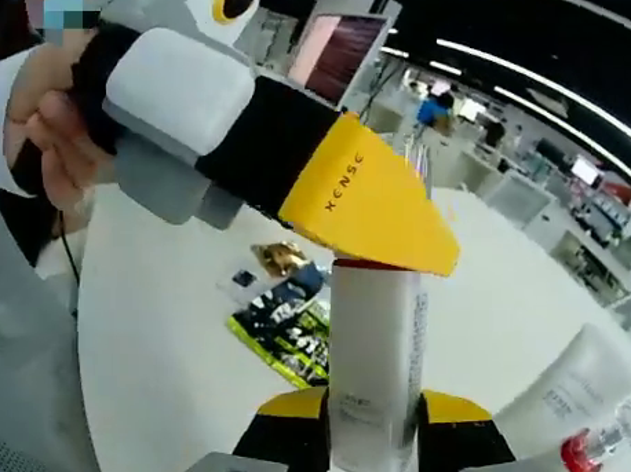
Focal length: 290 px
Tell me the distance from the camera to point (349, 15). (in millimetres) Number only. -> 546
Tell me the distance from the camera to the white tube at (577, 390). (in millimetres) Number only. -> 94
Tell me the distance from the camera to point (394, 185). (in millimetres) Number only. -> 60
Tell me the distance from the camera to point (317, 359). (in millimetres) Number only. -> 260
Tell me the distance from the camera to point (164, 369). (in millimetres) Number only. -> 208
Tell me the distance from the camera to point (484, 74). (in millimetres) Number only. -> 4027
